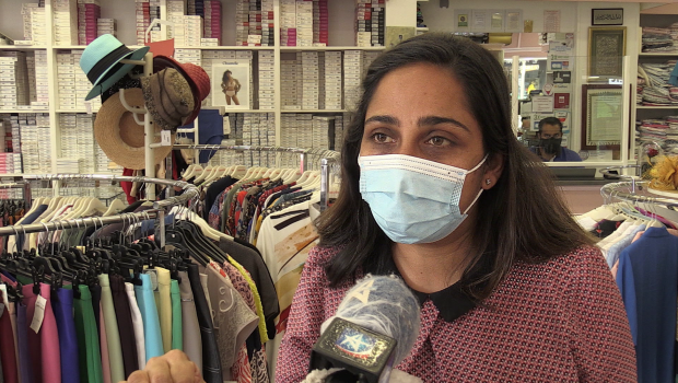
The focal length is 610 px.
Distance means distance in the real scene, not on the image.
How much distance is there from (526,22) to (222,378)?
5.20 m

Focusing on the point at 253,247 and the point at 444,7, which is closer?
the point at 253,247

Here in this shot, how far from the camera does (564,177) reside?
4750 mm

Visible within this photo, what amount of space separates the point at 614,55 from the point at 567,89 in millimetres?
1429

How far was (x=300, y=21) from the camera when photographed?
5.16m

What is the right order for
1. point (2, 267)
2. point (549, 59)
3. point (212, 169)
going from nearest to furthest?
point (2, 267) < point (212, 169) < point (549, 59)

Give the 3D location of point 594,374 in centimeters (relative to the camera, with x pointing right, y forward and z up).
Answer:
(42, 100, -30)

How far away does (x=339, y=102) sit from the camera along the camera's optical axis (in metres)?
5.28

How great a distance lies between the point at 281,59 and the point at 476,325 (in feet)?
15.3

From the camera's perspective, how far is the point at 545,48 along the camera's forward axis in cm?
550

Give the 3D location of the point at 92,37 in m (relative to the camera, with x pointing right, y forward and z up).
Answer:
(-2.10, 5.18, 1.31)

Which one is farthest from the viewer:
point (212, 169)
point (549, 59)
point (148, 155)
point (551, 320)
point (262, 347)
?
point (549, 59)

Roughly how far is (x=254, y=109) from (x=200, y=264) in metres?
3.56

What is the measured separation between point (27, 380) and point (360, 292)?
1096 mm

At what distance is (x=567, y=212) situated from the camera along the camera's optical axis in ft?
3.98

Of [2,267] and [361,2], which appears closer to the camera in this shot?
[2,267]

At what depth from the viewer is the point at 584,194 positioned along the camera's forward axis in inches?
187

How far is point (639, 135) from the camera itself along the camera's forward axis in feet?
19.7

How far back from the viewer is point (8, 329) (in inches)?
54.6

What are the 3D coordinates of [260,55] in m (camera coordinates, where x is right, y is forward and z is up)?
(-0.67, 5.23, 1.17)

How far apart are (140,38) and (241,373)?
4067mm

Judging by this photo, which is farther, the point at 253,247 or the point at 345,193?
the point at 253,247

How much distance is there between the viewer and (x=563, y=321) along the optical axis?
1.01m
